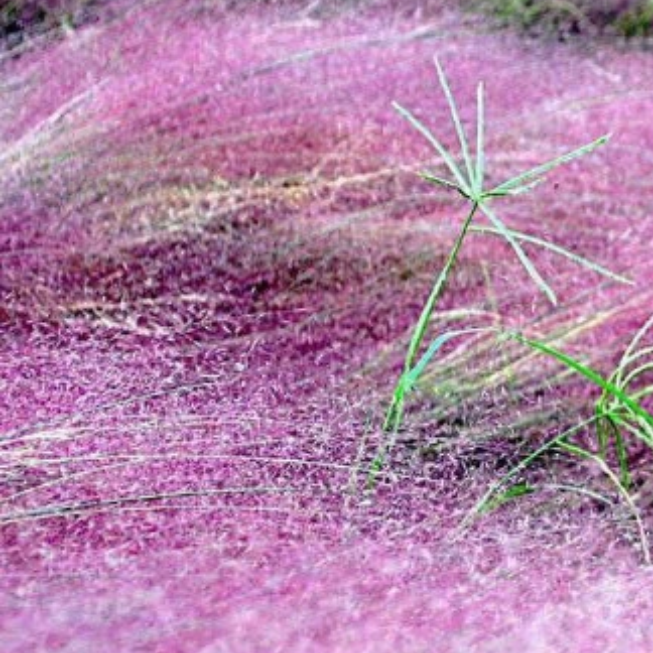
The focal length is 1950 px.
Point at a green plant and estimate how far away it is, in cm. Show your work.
Pixel: (474, 210)
Opposite edges: (373, 472), (482, 85)
Span in the image = sqrt((482 - 373)^2 + (472 - 85)^2) = 402 px
True span: about 30.6 cm
Distance = focal length * true span / span in the image = 1950 * 30.6 / 402 = 148.4 cm
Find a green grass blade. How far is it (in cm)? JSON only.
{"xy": [623, 402], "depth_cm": 140.1}
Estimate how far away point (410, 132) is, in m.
1.679
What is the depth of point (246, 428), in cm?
140.9
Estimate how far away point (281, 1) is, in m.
1.932
